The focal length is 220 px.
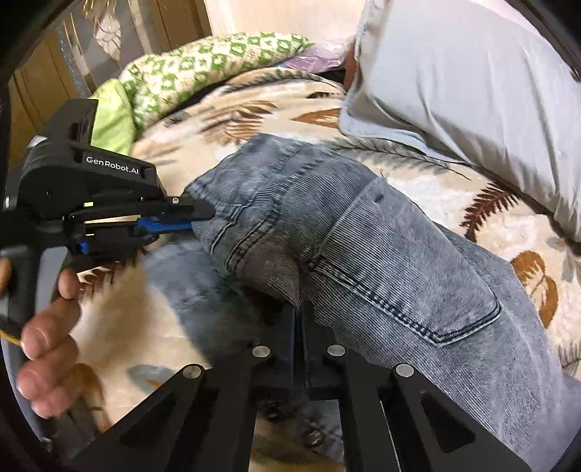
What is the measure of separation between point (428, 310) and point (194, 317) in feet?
0.546

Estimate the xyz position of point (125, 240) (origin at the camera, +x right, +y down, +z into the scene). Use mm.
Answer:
(-123, -4, 133)

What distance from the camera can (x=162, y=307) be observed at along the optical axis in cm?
16.9

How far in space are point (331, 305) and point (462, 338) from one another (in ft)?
0.298

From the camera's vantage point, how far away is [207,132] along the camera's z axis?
340 mm

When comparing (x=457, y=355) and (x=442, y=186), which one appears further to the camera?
(x=442, y=186)

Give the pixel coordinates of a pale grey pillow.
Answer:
[454,72]

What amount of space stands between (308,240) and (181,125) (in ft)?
1.361

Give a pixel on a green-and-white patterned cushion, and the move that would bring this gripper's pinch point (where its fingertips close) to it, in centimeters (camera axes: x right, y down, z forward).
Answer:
(203, 65), offset (-20.5, -45.7, 23.5)

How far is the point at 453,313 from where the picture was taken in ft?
0.356

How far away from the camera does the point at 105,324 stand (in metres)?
0.163

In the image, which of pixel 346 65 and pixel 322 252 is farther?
pixel 346 65

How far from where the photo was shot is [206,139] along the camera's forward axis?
32.5cm

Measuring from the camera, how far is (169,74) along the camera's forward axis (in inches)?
13.66

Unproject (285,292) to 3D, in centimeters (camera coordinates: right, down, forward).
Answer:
(-0.3, 2.8, 12.9)

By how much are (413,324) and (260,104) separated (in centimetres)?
44.3

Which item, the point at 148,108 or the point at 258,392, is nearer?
the point at 258,392

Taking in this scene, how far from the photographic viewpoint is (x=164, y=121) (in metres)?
0.401

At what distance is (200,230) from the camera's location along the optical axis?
166 mm
